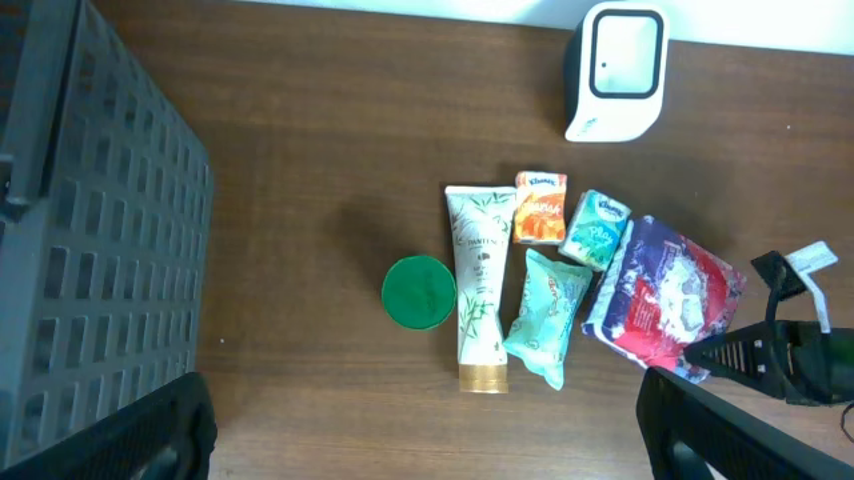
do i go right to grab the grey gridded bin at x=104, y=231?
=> nope
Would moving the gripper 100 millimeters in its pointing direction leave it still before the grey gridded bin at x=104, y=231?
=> yep
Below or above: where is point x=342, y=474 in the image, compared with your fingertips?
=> below
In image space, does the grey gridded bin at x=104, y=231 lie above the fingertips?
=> yep
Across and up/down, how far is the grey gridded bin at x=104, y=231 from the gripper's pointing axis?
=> 201 millimeters left, 39 millimeters down
